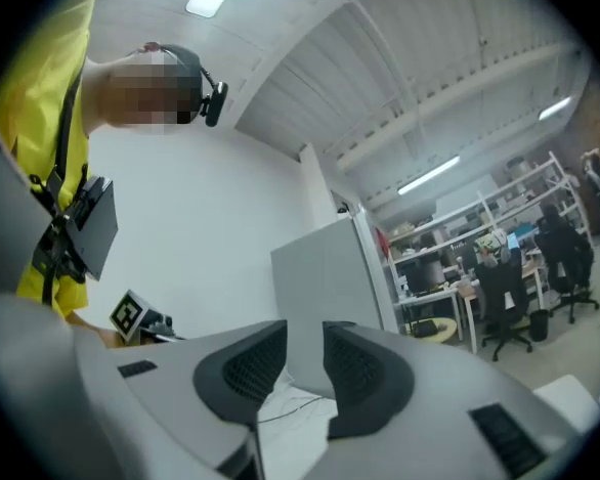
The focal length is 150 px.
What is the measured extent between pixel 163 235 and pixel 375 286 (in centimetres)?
95.7

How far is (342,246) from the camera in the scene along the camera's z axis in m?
0.624

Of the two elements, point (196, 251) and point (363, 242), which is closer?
point (363, 242)

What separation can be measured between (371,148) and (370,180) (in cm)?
100.0

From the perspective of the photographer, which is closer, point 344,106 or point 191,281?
point 191,281

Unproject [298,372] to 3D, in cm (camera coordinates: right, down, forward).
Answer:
(-1.2, 65.1, 62.0)

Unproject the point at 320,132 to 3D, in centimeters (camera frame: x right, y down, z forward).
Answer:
(24.4, -129.6, 164.5)

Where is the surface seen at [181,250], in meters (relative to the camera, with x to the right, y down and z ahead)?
(-0.577, 0.046, 0.653)

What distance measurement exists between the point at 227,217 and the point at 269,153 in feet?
3.152

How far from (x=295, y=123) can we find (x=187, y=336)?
2011mm

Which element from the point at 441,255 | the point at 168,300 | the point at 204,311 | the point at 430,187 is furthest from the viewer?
the point at 430,187

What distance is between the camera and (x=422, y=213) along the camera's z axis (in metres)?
3.056

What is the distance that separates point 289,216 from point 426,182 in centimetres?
317.8

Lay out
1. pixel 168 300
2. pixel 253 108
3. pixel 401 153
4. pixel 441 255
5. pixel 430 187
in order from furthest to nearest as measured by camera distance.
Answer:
pixel 430 187 > pixel 441 255 > pixel 401 153 > pixel 253 108 > pixel 168 300

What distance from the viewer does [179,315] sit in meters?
0.538

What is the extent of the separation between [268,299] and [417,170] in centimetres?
336.2

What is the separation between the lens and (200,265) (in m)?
0.689

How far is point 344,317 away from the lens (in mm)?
562

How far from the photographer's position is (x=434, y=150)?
1.916 metres

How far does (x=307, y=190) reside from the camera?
5.369 ft

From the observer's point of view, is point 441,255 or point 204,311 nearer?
point 204,311

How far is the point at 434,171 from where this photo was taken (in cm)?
180.5

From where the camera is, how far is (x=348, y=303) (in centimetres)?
56.4
